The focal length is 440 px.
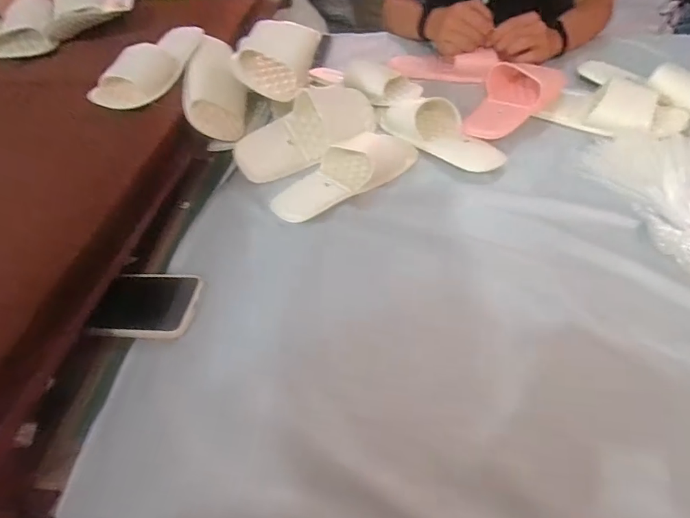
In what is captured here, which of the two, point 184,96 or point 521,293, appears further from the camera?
point 184,96

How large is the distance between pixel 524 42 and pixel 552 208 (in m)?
0.338

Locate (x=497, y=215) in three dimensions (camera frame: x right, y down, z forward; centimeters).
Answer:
(20.1, -5.8, 58.3)

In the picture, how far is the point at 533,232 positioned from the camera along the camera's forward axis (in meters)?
0.553

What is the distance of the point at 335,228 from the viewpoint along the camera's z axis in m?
0.570

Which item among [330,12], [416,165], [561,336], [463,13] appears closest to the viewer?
[561,336]

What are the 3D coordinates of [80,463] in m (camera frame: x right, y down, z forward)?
(-0.239, 0.184, 0.398)

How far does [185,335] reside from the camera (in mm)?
471

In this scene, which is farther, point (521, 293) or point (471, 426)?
point (521, 293)

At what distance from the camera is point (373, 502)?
1.206ft

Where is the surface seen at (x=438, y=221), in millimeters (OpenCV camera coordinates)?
(124, -51, 589)

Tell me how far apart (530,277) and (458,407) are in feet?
0.615

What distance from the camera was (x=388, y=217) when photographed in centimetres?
58.9

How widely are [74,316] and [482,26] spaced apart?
747 mm

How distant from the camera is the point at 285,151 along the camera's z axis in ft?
2.136

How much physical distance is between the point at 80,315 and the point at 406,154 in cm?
46.1

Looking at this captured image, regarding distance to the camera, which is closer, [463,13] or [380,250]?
[380,250]

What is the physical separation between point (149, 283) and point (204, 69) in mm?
350

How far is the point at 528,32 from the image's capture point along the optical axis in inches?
28.78

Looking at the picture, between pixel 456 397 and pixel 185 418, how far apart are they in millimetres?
259

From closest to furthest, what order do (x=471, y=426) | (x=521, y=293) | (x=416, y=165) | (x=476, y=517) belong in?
1. (x=476, y=517)
2. (x=471, y=426)
3. (x=521, y=293)
4. (x=416, y=165)

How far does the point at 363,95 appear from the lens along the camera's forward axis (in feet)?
2.307

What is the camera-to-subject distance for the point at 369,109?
70.8 centimetres
